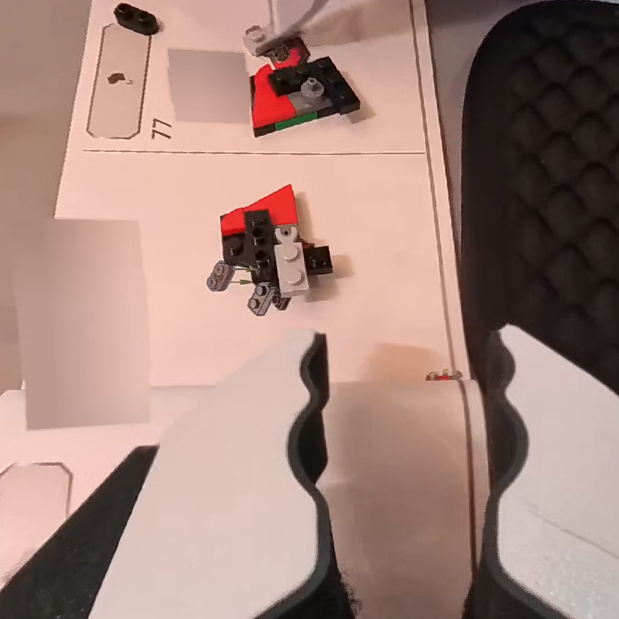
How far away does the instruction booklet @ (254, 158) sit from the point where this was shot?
Approximately 216 millimetres.
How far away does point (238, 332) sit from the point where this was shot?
Approximately 184 millimetres.
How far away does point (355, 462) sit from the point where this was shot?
Approximately 160 millimetres.
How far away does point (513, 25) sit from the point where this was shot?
Approximately 219 millimetres.
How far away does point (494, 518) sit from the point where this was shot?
Approximately 74 millimetres.
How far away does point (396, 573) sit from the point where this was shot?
Approximately 146 millimetres.
